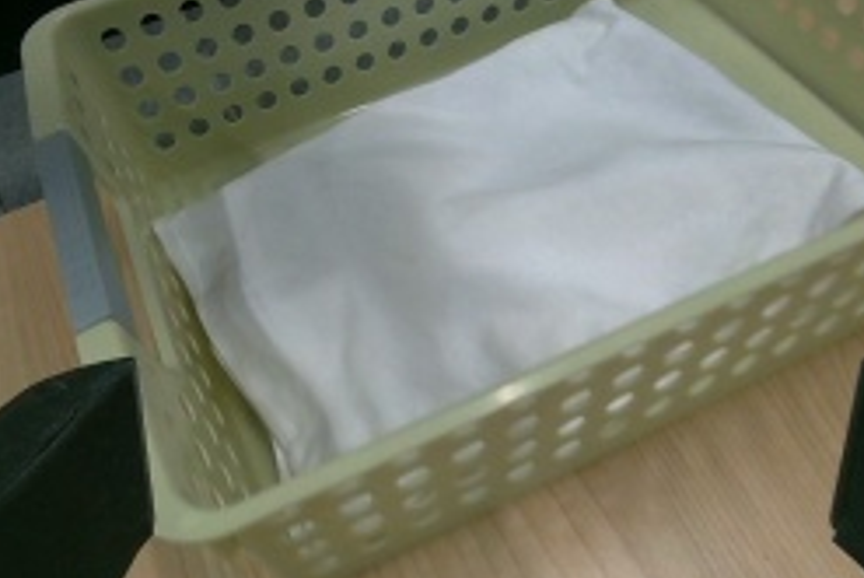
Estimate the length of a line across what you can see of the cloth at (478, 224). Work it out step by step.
Actual span ~ 21.2 cm
Edges: (219, 348), (747, 97)
Span in pixels = sqrt((747 - 219)**2 + (348 - 97)**2) = 585 px
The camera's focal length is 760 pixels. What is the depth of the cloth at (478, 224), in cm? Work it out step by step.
Distance = focal length * actual span / span in pixels = 760 * 21.2 / 585 = 27.5 cm
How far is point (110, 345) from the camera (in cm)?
17.9
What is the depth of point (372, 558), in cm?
21.7
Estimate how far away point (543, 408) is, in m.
0.182
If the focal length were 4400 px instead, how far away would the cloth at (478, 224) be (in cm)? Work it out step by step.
Distance = focal length * actual span / span in pixels = 4400 * 21.2 / 585 = 159.5 cm
